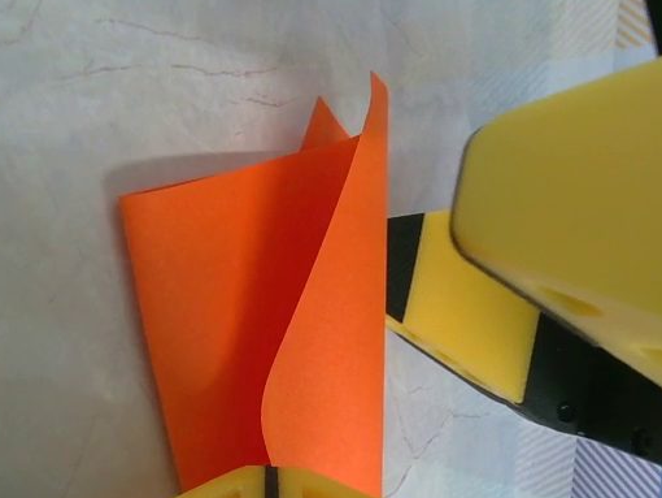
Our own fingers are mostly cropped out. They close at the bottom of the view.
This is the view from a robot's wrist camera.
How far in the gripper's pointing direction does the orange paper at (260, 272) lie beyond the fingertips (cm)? 2.4 cm
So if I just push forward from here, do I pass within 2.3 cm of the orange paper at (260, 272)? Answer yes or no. No
